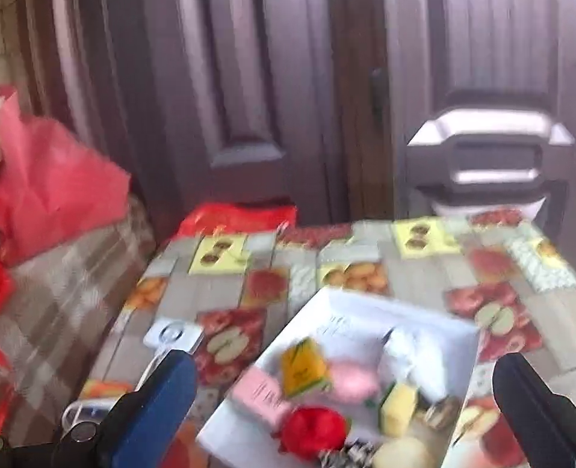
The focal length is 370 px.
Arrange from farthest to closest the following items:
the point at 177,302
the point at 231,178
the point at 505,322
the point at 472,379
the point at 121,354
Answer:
the point at 231,178 → the point at 177,302 → the point at 121,354 → the point at 505,322 → the point at 472,379

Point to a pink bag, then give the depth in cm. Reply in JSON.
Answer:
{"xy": [49, 178], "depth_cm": 58.0}

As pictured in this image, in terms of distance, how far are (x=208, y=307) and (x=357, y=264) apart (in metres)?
0.275

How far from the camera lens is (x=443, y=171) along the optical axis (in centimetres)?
93.2

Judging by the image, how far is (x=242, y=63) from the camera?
0.863 m

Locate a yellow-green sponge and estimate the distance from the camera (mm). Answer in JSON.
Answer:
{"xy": [398, 403], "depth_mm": 344}

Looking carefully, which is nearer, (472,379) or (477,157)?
(472,379)

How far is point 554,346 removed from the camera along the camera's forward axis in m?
0.399

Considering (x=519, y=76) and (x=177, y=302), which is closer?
(x=177, y=302)

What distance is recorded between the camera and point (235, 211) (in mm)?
1052

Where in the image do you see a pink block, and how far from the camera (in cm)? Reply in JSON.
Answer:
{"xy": [262, 402], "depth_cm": 39.0}

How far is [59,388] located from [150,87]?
75.8 centimetres

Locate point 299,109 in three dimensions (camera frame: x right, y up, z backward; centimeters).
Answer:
(2.2, 31.3, -89.9)

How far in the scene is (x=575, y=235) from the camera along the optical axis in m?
0.950

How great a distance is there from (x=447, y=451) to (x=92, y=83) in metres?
0.964

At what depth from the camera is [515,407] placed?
79 millimetres

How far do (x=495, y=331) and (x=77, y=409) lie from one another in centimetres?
60.5

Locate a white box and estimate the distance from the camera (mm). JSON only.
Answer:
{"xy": [455, 346], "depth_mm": 458}

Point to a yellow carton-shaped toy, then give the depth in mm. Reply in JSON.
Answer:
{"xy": [304, 373], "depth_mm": 398}

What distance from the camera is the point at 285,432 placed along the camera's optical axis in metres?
0.354

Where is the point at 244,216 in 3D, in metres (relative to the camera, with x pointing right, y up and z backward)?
(-0.124, 0.050, -1.035)

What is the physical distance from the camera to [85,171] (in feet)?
2.144
